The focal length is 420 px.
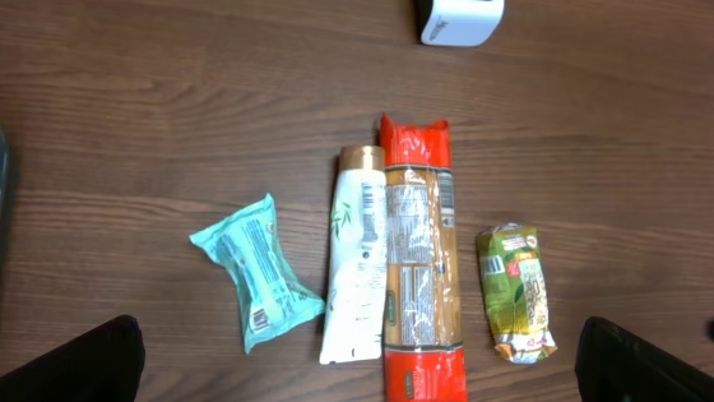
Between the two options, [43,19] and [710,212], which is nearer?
[43,19]

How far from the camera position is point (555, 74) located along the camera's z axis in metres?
0.552

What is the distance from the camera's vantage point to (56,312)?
36.5cm

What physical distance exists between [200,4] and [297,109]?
0.159 meters

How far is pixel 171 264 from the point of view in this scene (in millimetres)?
395

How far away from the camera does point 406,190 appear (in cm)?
42.6

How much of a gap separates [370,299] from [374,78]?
253mm

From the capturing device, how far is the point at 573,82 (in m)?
0.556

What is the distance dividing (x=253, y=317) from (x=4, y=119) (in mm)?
300

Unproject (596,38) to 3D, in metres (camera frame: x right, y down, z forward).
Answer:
(0.339, -0.230, 0.582)

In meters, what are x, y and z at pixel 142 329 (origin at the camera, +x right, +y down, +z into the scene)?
(-0.198, 0.119, 0.379)

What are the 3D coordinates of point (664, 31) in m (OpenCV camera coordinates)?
(0.466, -0.257, 0.619)

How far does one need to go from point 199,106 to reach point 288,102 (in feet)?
0.307

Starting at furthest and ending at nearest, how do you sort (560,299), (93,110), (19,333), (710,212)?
(710,212) → (560,299) → (93,110) → (19,333)

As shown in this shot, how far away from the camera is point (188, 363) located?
383 mm

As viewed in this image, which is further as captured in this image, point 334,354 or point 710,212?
point 710,212

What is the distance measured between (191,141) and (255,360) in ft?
0.745

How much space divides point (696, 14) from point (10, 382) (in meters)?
0.885

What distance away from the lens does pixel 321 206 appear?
44.1 cm

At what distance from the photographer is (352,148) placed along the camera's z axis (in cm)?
42.1

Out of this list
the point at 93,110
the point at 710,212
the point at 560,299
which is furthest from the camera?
the point at 710,212

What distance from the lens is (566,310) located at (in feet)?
1.603
